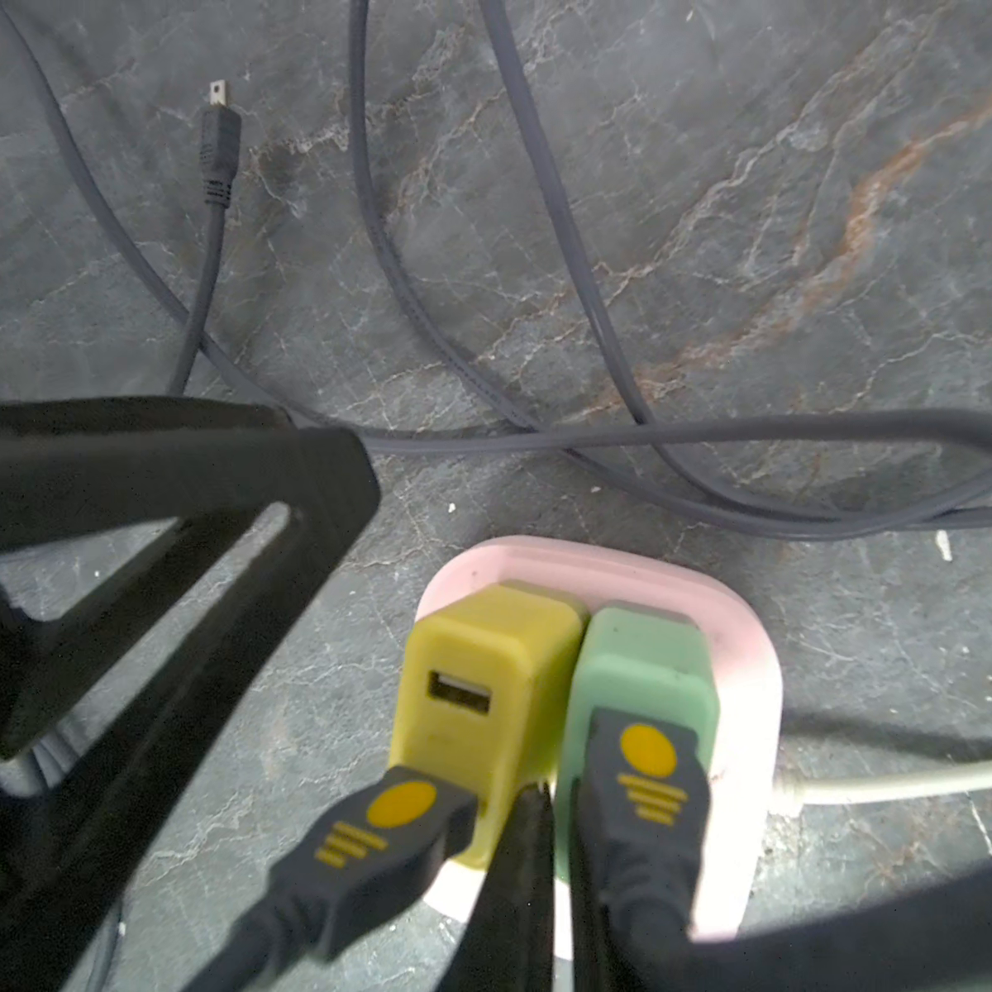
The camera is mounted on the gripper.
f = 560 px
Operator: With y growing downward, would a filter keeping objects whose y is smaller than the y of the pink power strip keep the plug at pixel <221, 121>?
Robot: yes
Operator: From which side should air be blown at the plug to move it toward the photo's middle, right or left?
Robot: left
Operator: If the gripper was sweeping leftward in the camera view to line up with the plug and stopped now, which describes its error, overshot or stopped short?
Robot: stopped short
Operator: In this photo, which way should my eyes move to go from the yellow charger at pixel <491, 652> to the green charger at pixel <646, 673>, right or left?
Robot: right
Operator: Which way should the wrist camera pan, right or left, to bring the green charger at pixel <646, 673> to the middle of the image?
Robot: right
